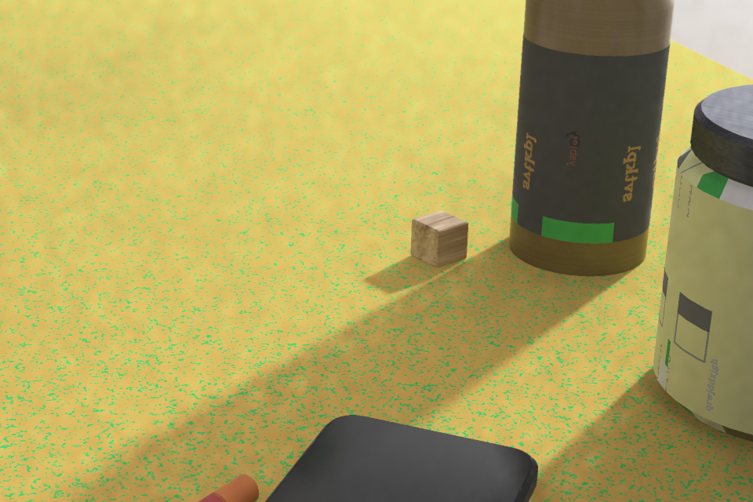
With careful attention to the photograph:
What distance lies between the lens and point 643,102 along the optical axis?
0.534 metres

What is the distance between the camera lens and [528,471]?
1.335 feet

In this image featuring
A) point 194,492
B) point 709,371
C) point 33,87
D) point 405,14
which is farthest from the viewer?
point 405,14

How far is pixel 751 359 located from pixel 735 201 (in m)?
0.052

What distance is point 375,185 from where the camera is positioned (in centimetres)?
65.1

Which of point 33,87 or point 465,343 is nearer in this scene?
point 465,343

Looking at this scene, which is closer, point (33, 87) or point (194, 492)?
point (194, 492)

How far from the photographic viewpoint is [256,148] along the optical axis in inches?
27.43

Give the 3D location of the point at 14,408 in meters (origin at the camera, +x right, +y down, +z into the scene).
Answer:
(-0.121, 0.053, 0.450)

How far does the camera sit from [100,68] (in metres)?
0.827

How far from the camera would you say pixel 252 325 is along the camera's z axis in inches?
20.08

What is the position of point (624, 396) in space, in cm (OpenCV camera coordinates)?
(8.6, 5.1, 46.7)

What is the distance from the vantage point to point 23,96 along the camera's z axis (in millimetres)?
770

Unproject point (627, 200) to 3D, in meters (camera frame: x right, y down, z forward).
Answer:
(0.103, -0.021, 0.549)

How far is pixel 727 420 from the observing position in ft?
1.433

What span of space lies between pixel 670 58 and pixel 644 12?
374mm

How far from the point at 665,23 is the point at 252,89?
0.324 metres

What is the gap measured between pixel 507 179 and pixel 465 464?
27.6 centimetres

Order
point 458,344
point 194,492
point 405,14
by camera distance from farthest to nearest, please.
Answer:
1. point 405,14
2. point 458,344
3. point 194,492

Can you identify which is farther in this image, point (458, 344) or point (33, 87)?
point (33, 87)

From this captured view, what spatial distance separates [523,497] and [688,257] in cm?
9.9

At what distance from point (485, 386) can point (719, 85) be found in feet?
1.377

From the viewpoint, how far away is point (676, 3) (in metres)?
2.754
